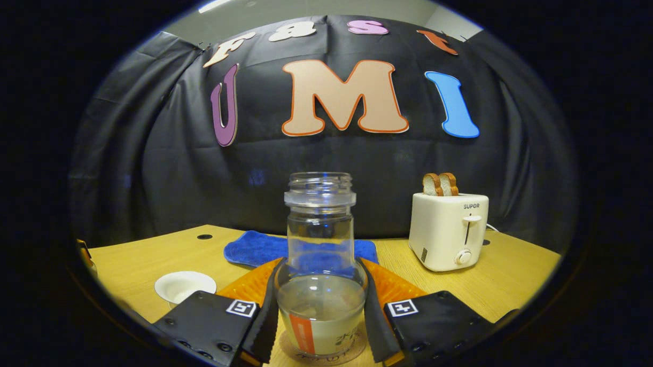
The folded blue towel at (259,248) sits 34.4 cm from the camera.
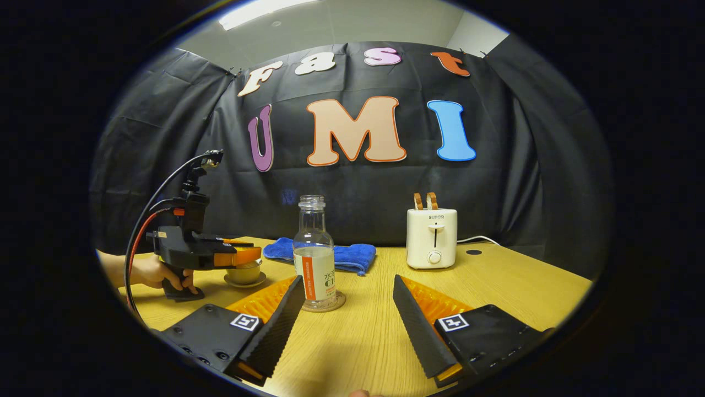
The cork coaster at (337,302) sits 26.5 cm from the camera.
